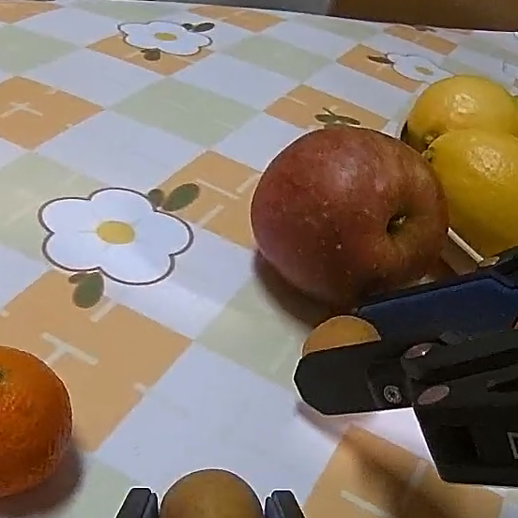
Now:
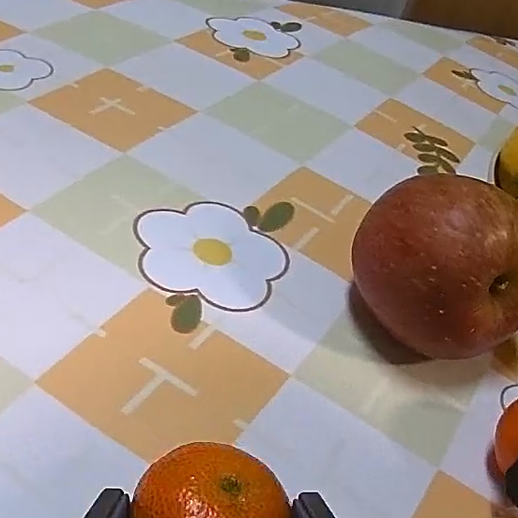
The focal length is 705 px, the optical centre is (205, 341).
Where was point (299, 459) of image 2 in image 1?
[204, 421]
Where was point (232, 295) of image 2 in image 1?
[134, 270]
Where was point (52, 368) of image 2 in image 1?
out of view
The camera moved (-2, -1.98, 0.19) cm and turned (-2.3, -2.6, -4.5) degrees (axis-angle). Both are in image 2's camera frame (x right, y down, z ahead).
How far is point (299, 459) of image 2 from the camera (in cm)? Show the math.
Match in image 1: (204, 421)
Lens distortion: small
Without the rotation = (204, 421) rotated by (2.3, 2.6, 4.5) degrees = (231, 393)
Parallax in x = 231 - 299 = -68 px
Pixels from centre = 231 - 205 = 26 px
Depth = (focal length * move right - pixels from centre * move ahead) / parallax = (705 * (-2) - 26 * 0.19) / (-68) = (-1410 - 4.94) / (-68) = -1414.94 / (-68) = 20.8 cm
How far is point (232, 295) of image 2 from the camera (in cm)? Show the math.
Match in image 1: (134, 270)
Lens distortion: small
Without the rotation = (134, 270) rotated by (2.3, 2.6, 4.5) degrees = (173, 237)
Parallax in x = 173 - 232 = -59 px
Pixels from centre = 173 - 205 = -32 px
Depth = (focal length * move right - pixels from centre * move ahead) / parallax = (705 * (-2) - (-32) * 0.19) / (-59) = (-1410 - (-6.08)) / (-59) = -1403.92 / (-59) = 23.8 cm
